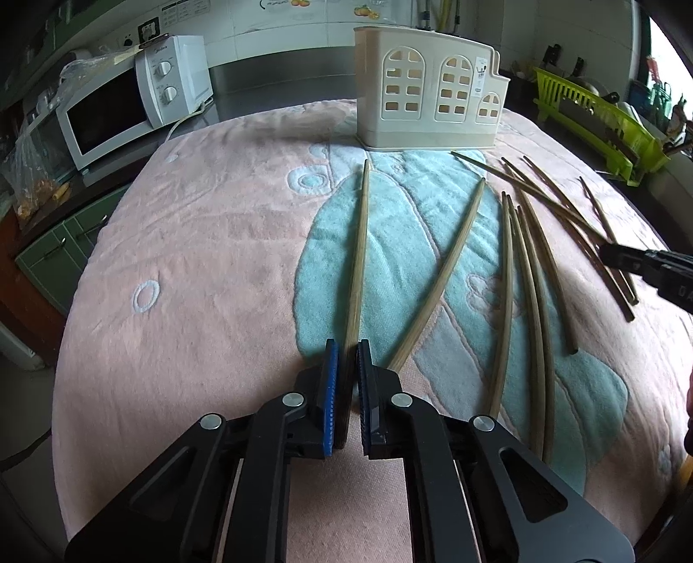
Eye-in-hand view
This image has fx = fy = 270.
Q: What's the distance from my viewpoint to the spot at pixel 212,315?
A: 142 millimetres.
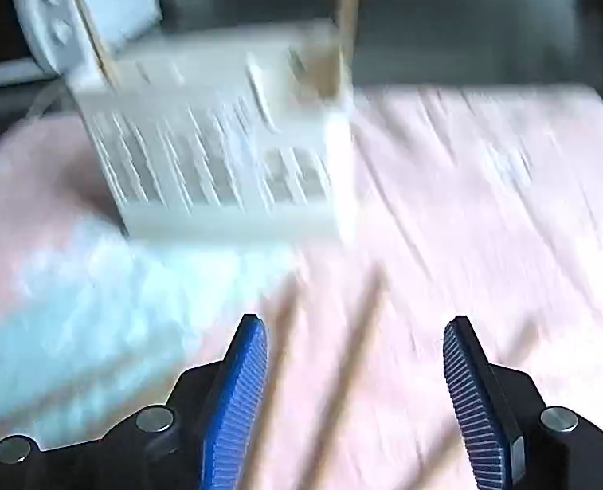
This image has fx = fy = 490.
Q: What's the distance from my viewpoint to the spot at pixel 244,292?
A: 340 millimetres.
